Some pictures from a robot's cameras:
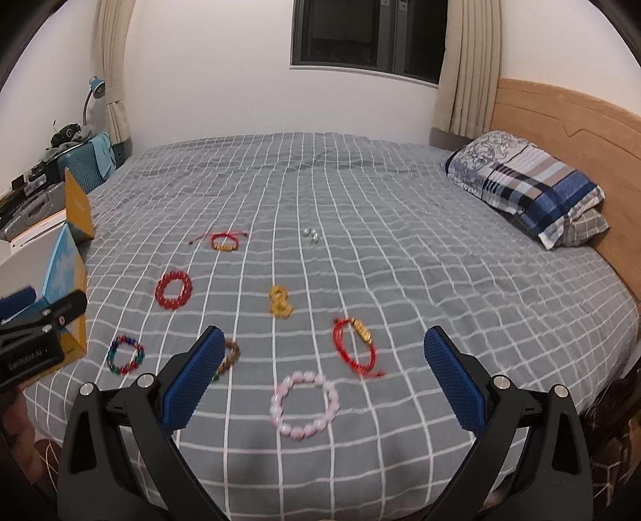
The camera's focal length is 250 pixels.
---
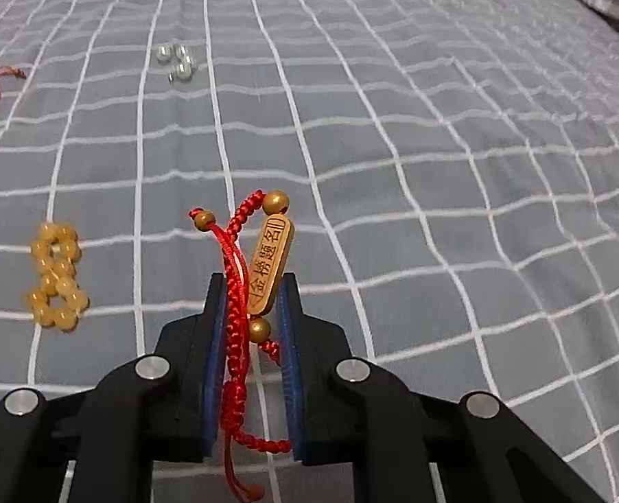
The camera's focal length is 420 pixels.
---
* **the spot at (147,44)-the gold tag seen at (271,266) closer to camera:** The gold tag seen at (271,266).
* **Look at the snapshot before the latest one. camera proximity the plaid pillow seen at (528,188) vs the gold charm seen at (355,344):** The gold charm.
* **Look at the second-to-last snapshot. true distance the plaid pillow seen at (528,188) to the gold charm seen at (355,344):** 27.5 inches.
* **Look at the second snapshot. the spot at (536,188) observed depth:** 9.3 inches.
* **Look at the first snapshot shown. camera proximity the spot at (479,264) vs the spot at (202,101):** The spot at (479,264).
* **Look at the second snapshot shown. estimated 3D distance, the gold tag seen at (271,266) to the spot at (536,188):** 7.9 inches.
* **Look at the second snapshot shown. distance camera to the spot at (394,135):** 9.7 inches.
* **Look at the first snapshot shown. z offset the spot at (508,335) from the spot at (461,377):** 8.6 inches.
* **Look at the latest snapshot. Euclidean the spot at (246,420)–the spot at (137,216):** 4.4 inches.
